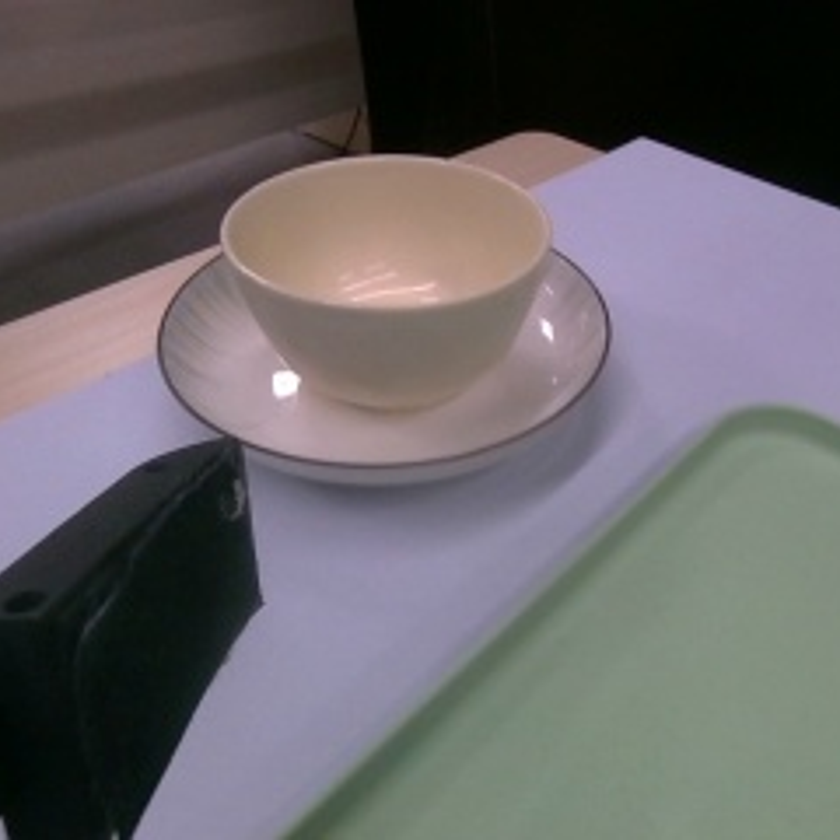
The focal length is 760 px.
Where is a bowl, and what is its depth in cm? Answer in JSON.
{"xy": [383, 246], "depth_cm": 33.1}
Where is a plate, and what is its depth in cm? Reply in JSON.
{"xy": [218, 355], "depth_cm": 30.9}
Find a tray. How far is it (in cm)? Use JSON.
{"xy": [729, 691], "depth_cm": 21.8}
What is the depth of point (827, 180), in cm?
79.6
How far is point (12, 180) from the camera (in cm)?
123.8
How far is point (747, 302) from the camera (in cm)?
38.2
